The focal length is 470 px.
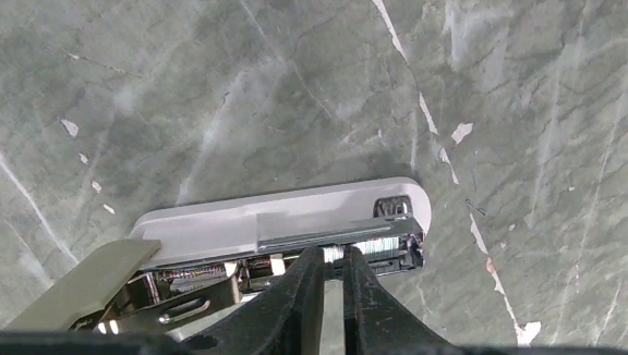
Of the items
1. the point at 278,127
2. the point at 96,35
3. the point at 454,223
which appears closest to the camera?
the point at 96,35

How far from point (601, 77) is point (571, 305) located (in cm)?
11.9

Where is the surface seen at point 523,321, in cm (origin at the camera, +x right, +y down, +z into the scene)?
(10.5, 7.2, 22.4)

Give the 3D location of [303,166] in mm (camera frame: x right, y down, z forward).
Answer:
(-3, -4, 167)

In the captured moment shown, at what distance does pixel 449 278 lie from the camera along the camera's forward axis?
7.97 inches

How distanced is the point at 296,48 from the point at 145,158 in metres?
0.061

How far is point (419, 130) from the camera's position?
0.165 meters

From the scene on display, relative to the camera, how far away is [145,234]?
0.531ft

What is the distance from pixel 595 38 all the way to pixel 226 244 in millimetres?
144

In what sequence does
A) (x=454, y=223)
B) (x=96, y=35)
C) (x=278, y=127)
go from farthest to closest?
(x=454, y=223), (x=278, y=127), (x=96, y=35)

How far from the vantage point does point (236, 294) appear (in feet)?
0.484

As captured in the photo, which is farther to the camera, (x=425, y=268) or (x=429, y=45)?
(x=425, y=268)

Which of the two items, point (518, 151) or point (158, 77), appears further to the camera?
point (518, 151)

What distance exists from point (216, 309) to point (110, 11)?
0.090 metres

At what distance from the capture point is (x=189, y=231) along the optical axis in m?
0.160

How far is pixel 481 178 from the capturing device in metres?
0.179

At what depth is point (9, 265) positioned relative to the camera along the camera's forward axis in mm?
171

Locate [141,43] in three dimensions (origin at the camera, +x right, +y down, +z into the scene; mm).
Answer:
(-49, -39, 141)

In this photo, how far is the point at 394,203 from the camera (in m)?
0.165

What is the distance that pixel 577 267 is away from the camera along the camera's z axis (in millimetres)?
210

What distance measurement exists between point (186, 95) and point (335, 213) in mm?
62

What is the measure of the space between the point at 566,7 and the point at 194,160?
0.133 m
